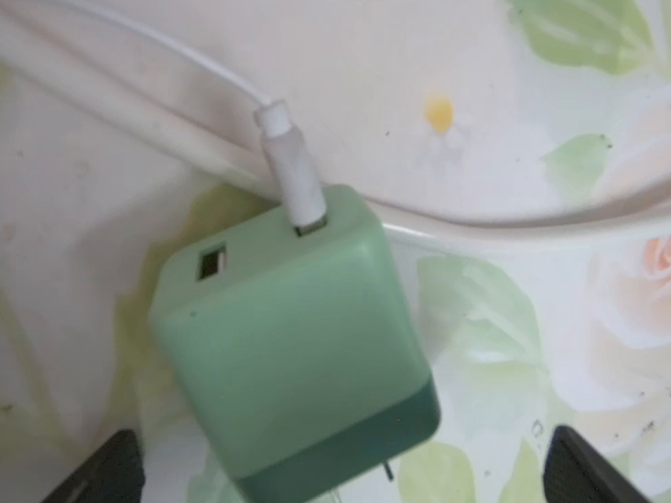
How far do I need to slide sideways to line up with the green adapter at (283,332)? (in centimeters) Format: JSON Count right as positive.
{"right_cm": -1.1}

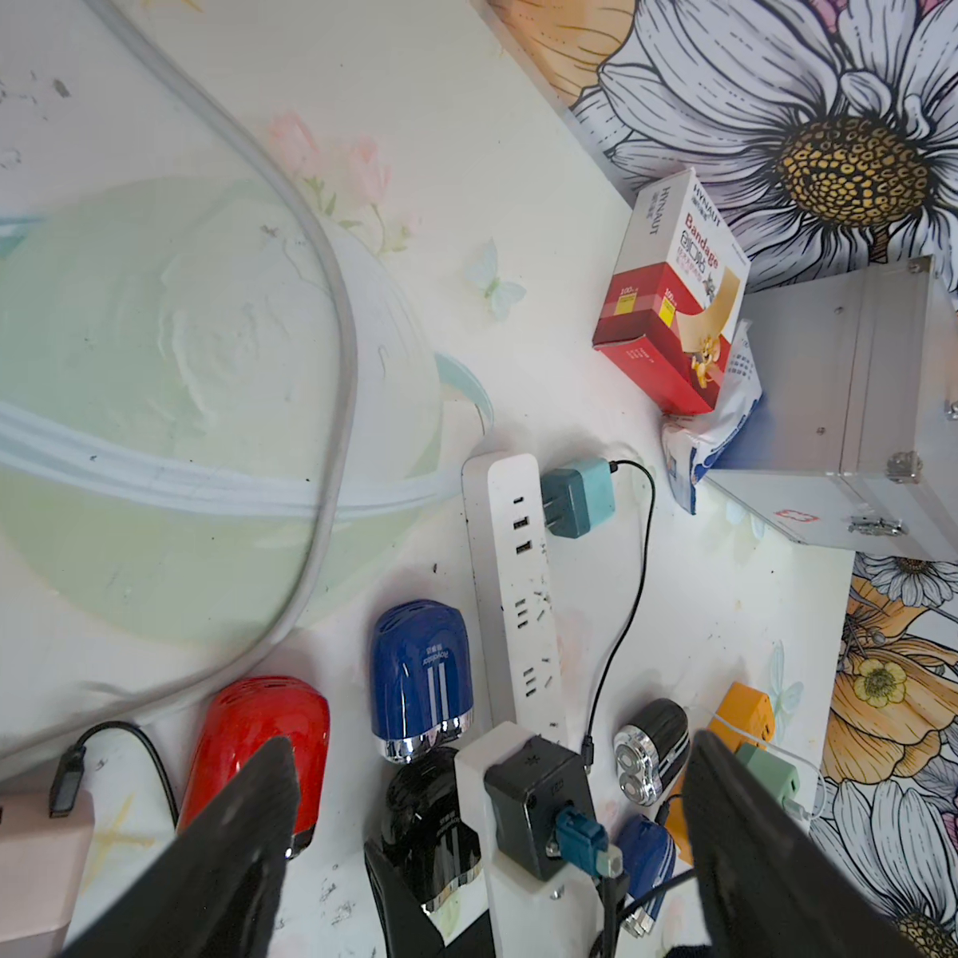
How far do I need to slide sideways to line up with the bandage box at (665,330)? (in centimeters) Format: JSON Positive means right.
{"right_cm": 11.6}

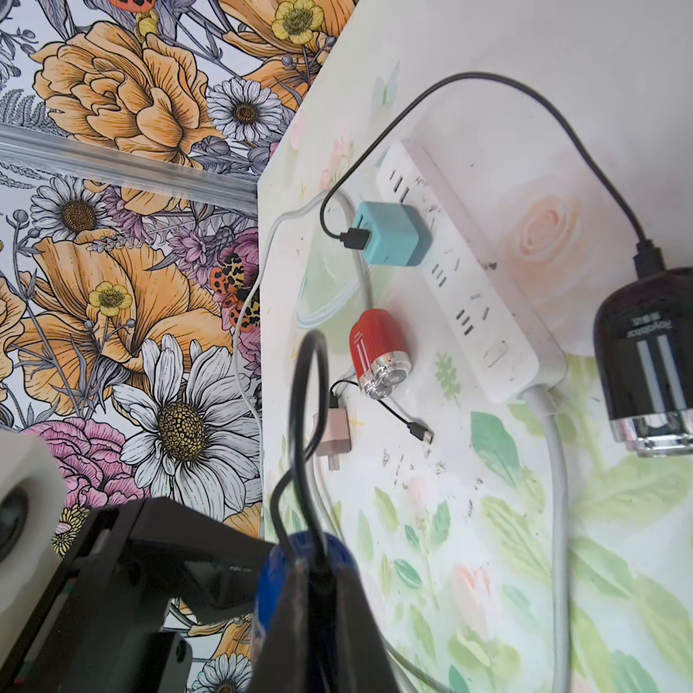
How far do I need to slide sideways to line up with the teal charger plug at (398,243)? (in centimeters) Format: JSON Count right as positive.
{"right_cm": 5.2}

